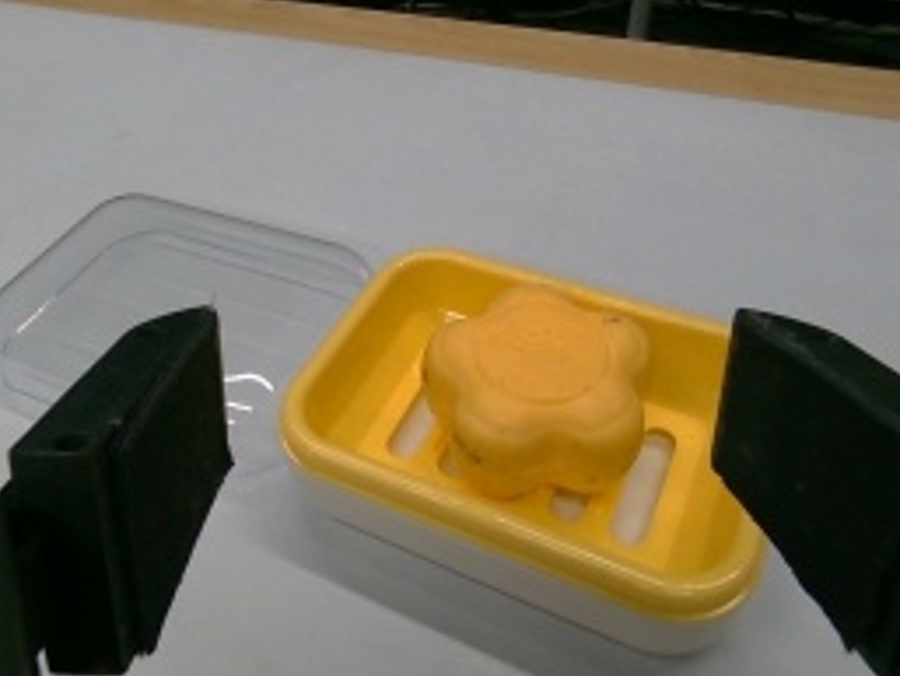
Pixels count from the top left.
[request] The yellow flower-shaped soap bar at (534, 369) less wide than 9 cm?
[reply] Yes.
[request] The yellow tray at (670, 579) and the yellow flower-shaped soap bar at (534, 369): which one is nearer to the camera?
[reply] Closer: the yellow tray
